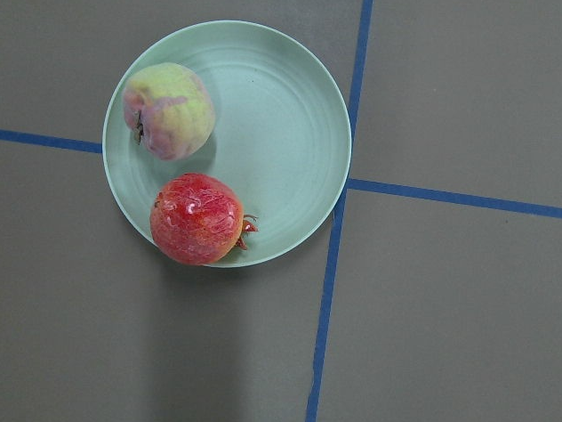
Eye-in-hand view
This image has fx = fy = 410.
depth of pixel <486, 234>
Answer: 0.407 meters.
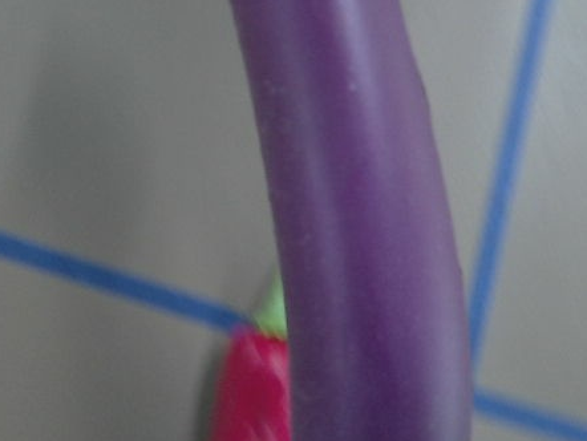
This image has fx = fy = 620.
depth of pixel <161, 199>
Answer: 0.266 meters.
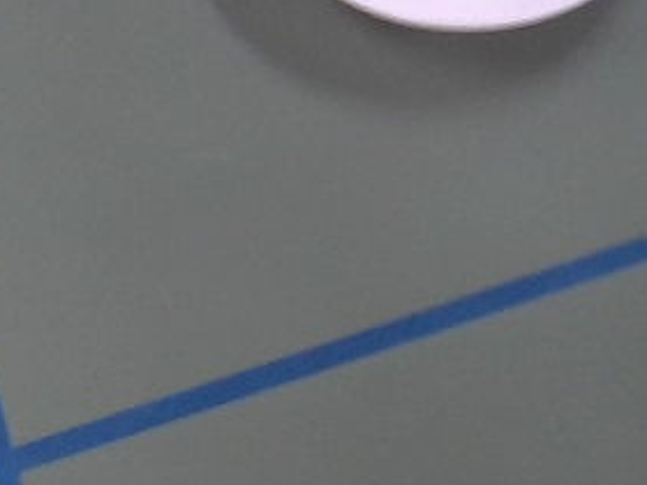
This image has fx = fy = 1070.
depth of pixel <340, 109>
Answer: 0.440 meters.
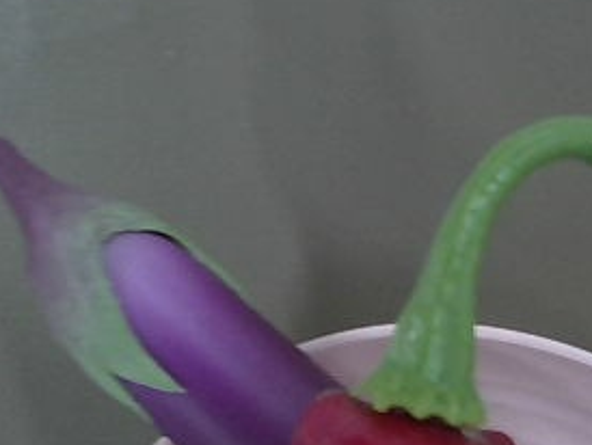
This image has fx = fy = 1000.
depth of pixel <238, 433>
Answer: 0.210 meters.
